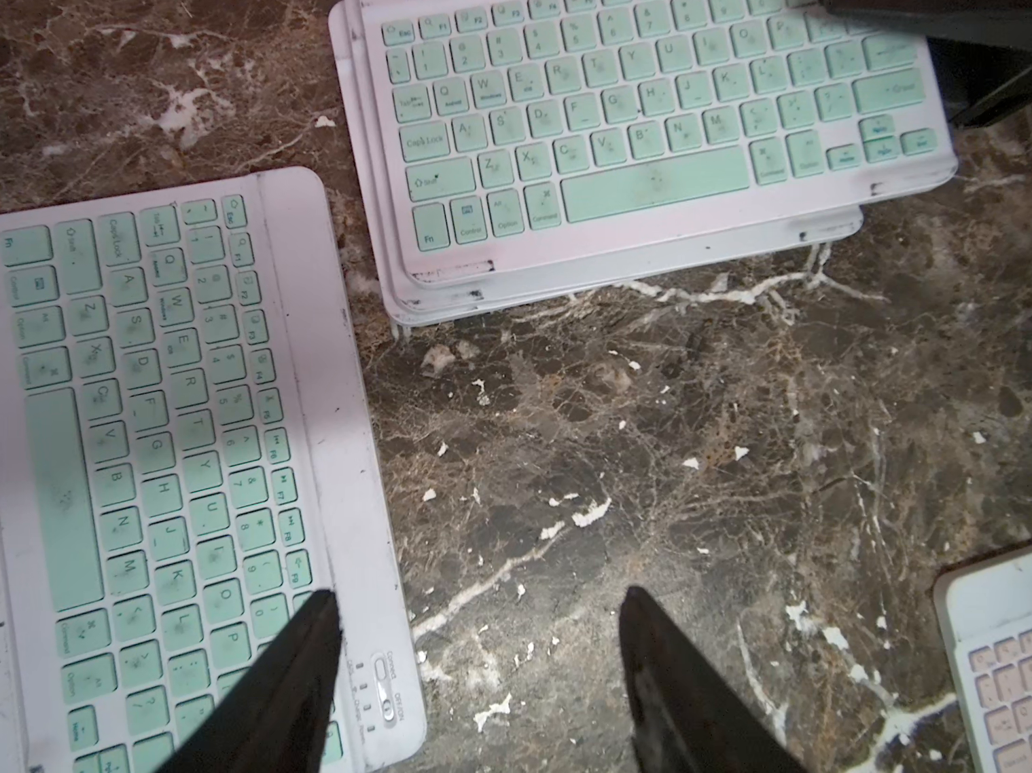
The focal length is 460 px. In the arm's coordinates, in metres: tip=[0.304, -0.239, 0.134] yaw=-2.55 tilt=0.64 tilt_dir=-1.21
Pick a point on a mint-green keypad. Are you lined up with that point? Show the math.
Mint-green keypad: pixel (221, 596)
Spot straight below the gripper: (434, 512)
Offset right in the picture ≈ -0.088 m
Offset up in the picture ≈ -0.029 m
Picture right, in the arm's axes = (cos(yaw), sin(yaw)) = (cos(-2.55), sin(-2.55)) = (-0.830, -0.558)
Picture up, in the arm's axes = (-sin(yaw), cos(yaw)) = (0.558, -0.830)
Move = offset right × picture right + offset up × picture up = -0.088 × (-0.830, -0.558) + (-0.029) × (0.558, -0.830) = (0.057, 0.073) m
Goal = tip + move = (0.304, -0.239) + (0.057, 0.073) = (0.361, -0.166) m
Length of the move = √(0.057² + 0.073²) = 0.093 m
Lined up (within 0.02 m)? 0.093 ≥ 0.02, so no
